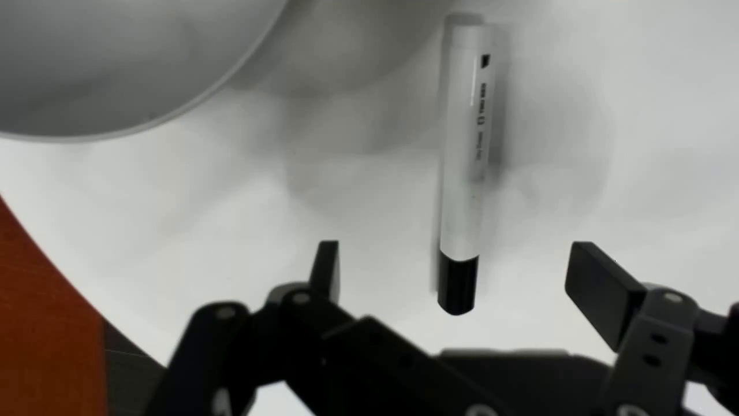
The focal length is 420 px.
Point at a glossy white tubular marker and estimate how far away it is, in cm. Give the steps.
Position in the image: (468, 73)
Edge pixels: (441, 163), (486, 166)
Size in the image = sqrt((486 - 441)^2 + (166 - 163)^2) = 45 px
Physical size: about 2.1 cm
Depth = focal length * physical size / size in the image = 420 * 2.1 / 45 = 19.6 cm
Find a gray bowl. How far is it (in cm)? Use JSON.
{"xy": [114, 62], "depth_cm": 16.3}
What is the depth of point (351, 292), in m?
0.24
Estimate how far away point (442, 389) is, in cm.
7.4
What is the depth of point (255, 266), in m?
0.23
